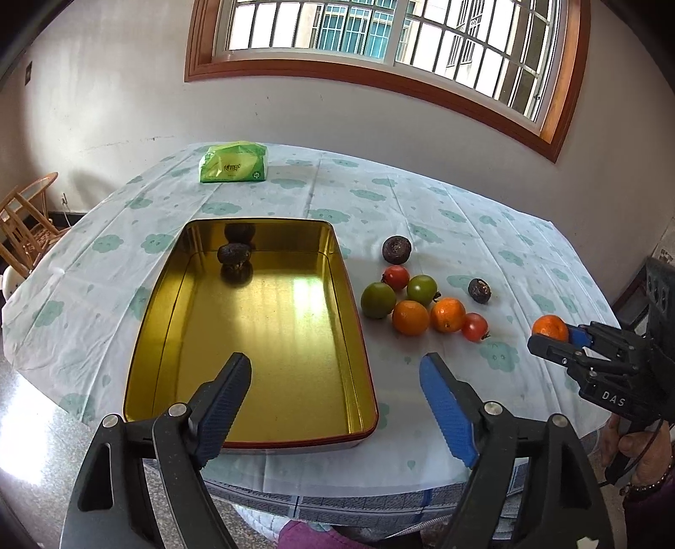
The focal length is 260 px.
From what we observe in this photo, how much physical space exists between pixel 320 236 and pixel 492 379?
0.263 meters

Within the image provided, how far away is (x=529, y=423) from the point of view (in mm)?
62

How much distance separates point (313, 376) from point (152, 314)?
150 millimetres

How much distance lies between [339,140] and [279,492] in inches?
38.02

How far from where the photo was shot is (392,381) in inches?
8.80

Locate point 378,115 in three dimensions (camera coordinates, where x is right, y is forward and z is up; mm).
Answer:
(147, 752, 597)

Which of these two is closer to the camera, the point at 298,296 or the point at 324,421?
the point at 324,421

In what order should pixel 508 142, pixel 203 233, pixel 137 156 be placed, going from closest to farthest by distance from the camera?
1. pixel 203 233
2. pixel 508 142
3. pixel 137 156

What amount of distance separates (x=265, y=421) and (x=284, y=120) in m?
0.944

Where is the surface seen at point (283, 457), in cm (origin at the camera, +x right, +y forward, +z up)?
(-4.0, 16.3, -12.8)

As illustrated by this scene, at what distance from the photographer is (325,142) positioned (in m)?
0.840

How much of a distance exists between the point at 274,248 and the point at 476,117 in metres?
0.892

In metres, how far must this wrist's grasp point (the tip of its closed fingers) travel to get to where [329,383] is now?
0.096

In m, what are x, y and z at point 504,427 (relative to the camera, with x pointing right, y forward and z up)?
(0.054, 0.061, -0.045)

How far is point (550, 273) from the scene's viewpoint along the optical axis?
440 millimetres

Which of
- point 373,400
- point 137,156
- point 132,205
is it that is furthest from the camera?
point 137,156

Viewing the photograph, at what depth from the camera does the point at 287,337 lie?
0.240 metres

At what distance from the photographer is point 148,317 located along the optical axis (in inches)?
6.69

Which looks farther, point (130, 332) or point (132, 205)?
point (132, 205)

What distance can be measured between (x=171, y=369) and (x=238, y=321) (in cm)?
8.3

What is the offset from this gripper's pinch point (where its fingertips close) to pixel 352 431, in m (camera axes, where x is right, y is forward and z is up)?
(0.013, 0.054, -0.081)

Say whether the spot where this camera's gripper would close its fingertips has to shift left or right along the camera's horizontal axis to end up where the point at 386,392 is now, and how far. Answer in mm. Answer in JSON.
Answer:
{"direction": "right", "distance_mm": 45}

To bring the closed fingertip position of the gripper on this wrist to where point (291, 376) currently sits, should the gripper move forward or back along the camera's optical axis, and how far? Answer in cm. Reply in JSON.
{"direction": "forward", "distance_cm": 8.2}

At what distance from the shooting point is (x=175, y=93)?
68.0cm

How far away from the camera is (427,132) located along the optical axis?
0.769 metres

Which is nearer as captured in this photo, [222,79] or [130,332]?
[130,332]

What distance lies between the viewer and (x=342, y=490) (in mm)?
149
